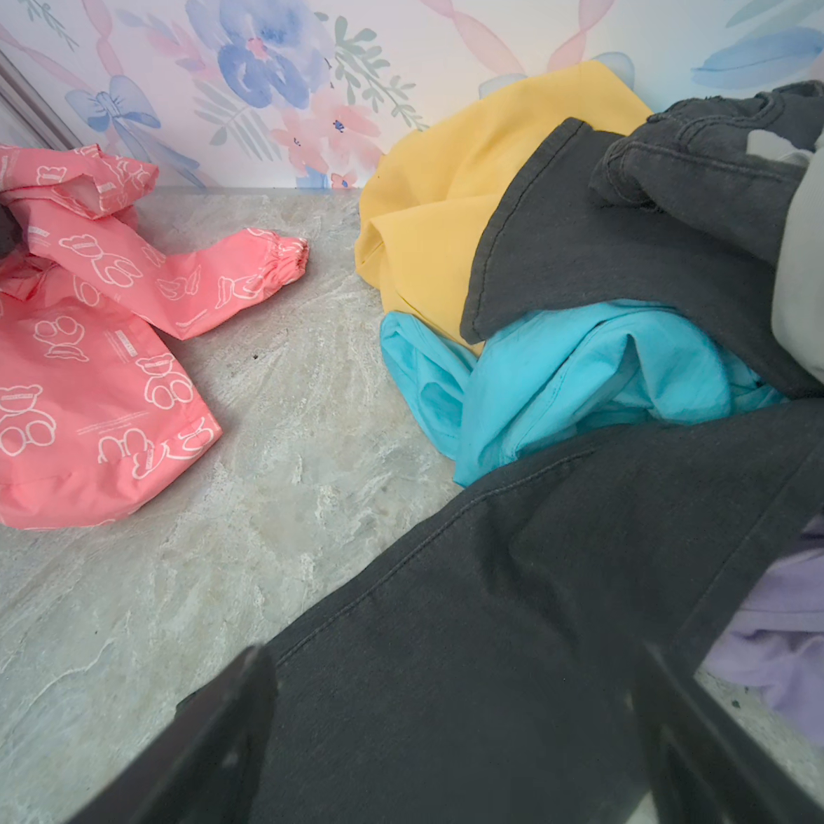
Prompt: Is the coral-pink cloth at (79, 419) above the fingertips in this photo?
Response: yes

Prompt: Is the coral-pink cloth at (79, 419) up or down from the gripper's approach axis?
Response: down

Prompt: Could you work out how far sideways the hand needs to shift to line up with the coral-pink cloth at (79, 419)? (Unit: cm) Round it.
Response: 30 centimetres left

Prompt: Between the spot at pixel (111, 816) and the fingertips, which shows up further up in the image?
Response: the fingertips

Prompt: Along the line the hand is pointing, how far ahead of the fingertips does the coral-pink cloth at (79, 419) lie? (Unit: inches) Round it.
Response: 11 inches

